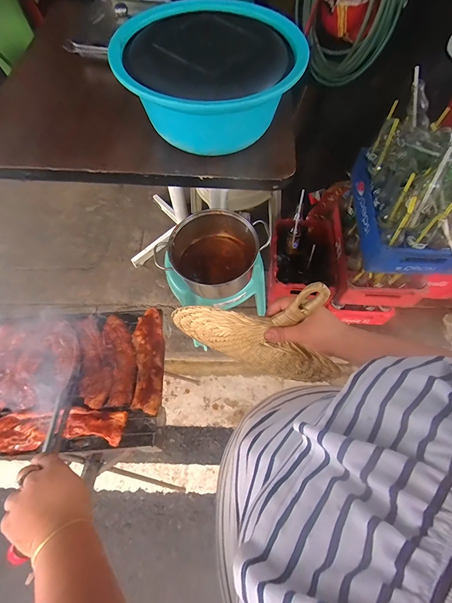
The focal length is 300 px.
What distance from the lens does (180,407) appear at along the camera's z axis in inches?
52.83

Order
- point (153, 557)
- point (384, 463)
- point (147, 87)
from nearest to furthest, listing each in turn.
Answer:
1. point (384, 463)
2. point (147, 87)
3. point (153, 557)

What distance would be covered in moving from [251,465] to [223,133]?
2.000 feet

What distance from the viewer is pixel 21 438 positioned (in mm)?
573

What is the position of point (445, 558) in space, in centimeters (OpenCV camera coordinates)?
(12.1, 14.1, 16.2)

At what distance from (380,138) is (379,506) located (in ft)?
3.124

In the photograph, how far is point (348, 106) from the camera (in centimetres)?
109.2

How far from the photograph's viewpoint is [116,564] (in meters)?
1.001

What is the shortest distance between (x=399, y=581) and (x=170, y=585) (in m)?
1.218

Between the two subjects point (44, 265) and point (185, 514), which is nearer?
point (185, 514)

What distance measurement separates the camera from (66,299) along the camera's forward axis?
1327mm

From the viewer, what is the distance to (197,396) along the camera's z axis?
1361 millimetres

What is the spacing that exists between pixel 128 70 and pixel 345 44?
1.049 m

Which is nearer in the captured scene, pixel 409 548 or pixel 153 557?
pixel 409 548

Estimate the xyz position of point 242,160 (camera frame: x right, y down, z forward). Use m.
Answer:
(0.040, -0.331, 0.695)

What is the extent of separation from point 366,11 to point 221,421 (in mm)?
1645

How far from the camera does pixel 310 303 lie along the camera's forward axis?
431 mm

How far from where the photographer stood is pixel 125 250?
1.488 m

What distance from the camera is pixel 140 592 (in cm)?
97.3

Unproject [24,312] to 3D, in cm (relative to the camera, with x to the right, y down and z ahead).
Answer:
(-85.7, 4.5, 125.8)

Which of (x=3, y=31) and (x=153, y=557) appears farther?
(x=3, y=31)

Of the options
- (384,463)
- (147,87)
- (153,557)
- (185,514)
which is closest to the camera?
(384,463)

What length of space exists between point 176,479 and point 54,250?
4.105 feet
